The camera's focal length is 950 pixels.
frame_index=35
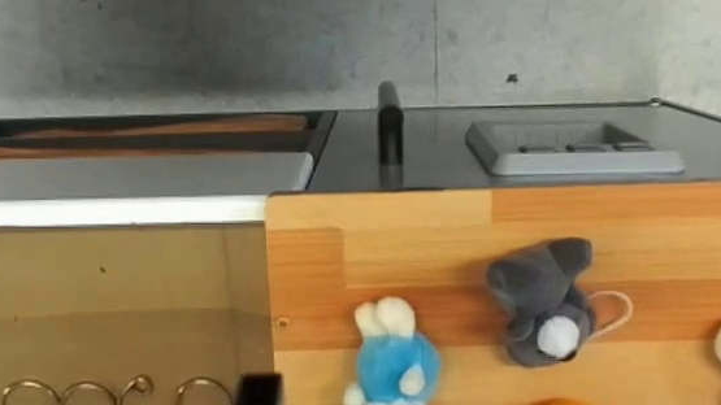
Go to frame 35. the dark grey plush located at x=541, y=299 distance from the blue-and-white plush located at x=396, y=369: 2.9 in.
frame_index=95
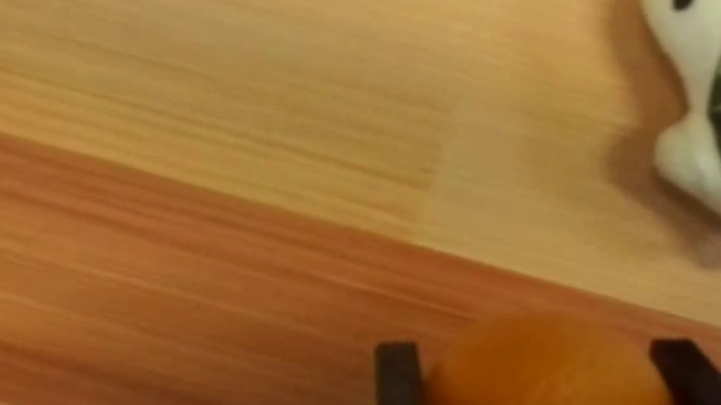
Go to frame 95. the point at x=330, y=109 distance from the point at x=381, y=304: 1.7 in.
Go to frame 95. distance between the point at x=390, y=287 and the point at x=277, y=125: 1.7 in.
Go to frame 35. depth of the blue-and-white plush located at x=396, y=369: 17.0 in.
